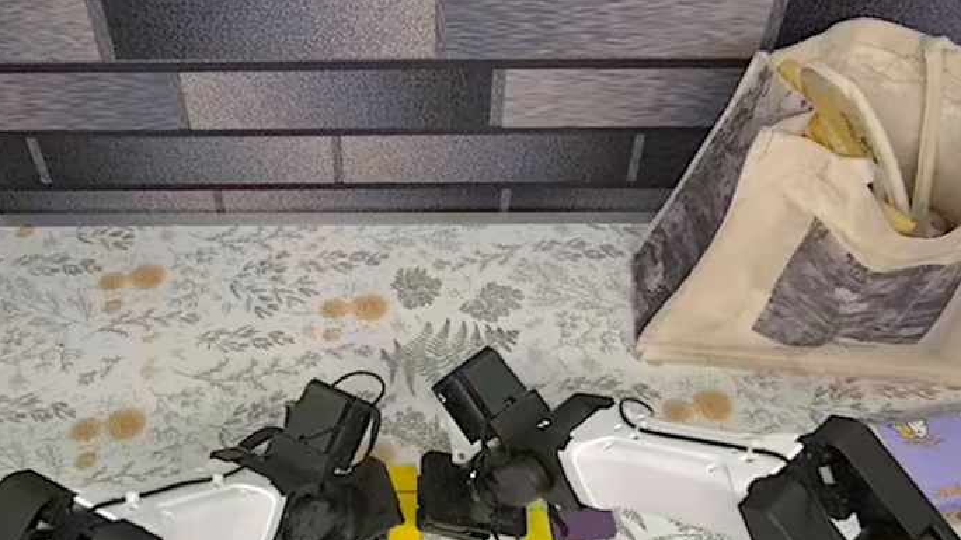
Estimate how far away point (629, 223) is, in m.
1.24
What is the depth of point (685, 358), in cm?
109.7
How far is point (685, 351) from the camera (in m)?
1.09
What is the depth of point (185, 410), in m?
1.07
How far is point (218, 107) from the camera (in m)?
1.16
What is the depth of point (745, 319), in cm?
103.0
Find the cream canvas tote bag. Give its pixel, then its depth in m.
(845, 211), 0.886 m
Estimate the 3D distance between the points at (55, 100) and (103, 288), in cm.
21.7
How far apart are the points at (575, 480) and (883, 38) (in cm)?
64.1
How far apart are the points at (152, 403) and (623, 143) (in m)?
0.61
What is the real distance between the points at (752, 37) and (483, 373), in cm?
54.3
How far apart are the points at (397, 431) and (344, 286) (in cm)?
21.0
